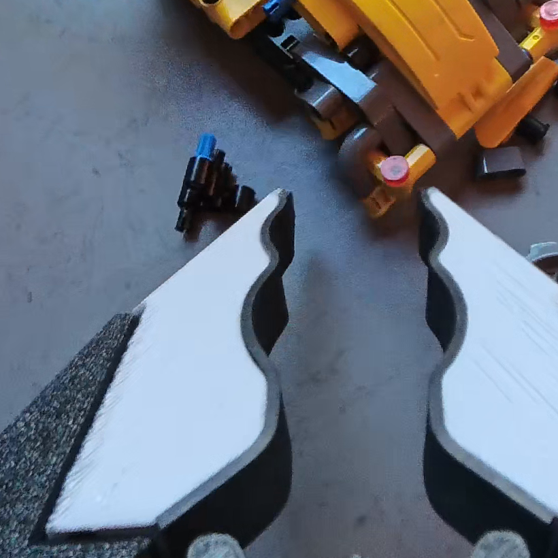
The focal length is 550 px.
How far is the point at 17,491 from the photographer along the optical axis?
0.073 metres

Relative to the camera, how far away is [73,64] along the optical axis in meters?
0.207

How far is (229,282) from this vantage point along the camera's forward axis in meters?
0.104

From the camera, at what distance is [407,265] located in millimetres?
160
